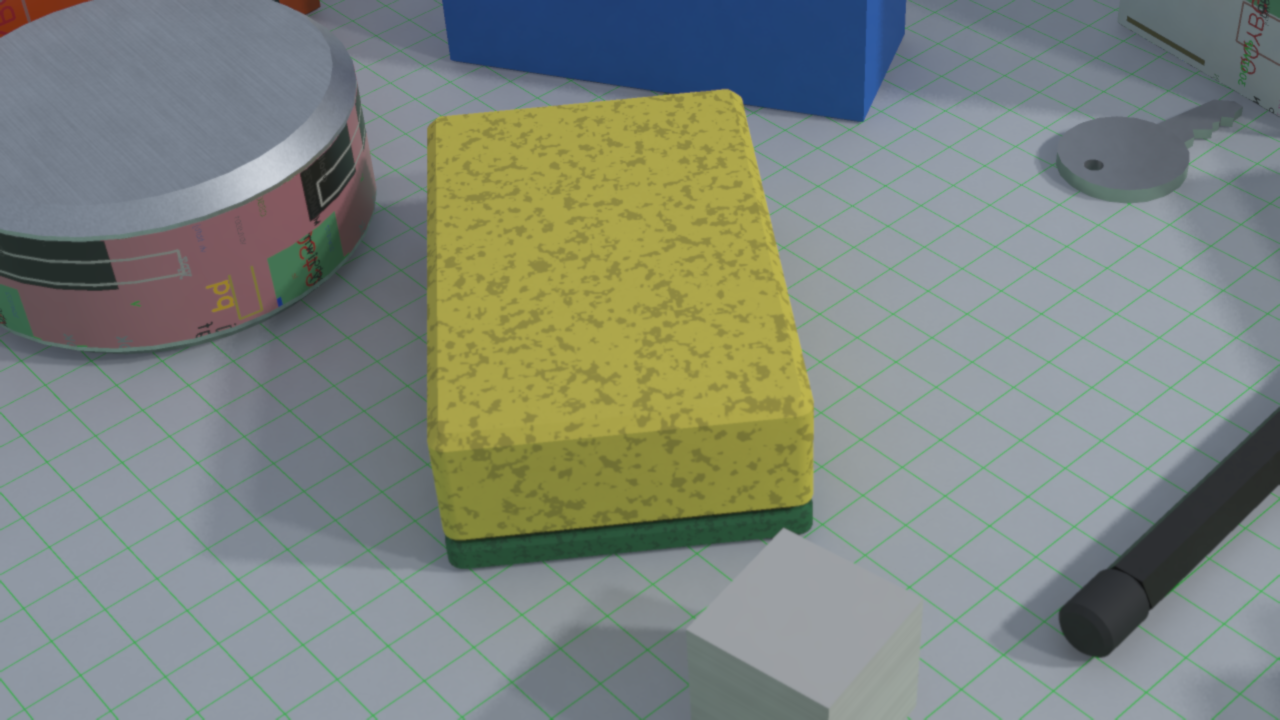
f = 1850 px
Operator: quick q: the can at column 174, row 171 under 63 cm from the cam? (Y/N)
Robot: Y.
Operator: What's the z-distance of the key at column 1137, row 152 from the camera?
Robot: 37.9 cm.
Operator: Does the sponge at column 609, row 334 sit beyond the 10 cm mark from the camera? (Y/N)
Robot: Y.
Operator: Which lies at the greater depth: the spot at column 799, row 481 or the spot at column 74, row 18?
Robot: The spot at column 74, row 18.
Operator: Tell me the distance from the camera to the spot at column 740, row 127.
Robot: 34.7 cm.
Operator: Camera distance of the spot at column 662, row 443?
Robot: 29.0 cm.
Operator: Tell me the distance from the camera to the spot at column 1105, row 279.
Robot: 35.4 cm.
